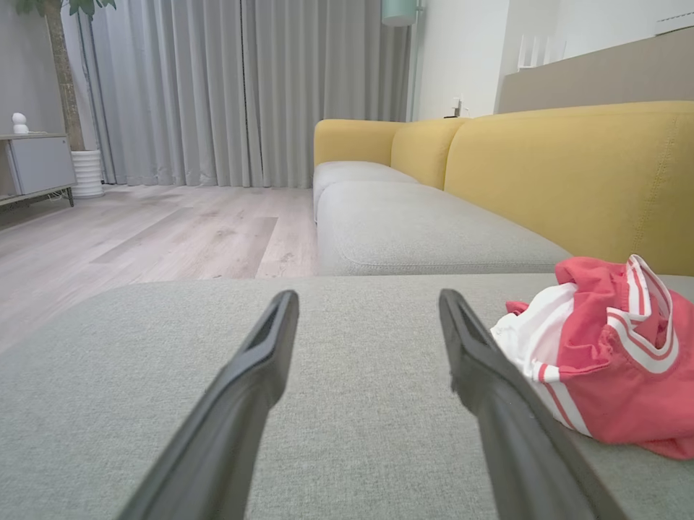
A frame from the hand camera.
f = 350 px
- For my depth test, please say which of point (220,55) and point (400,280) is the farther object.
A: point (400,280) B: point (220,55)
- B
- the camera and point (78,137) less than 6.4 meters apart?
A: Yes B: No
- A
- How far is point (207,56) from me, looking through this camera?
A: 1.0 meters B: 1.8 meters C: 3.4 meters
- C
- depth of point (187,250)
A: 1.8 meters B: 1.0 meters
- A
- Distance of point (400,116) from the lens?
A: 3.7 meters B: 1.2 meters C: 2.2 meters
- A
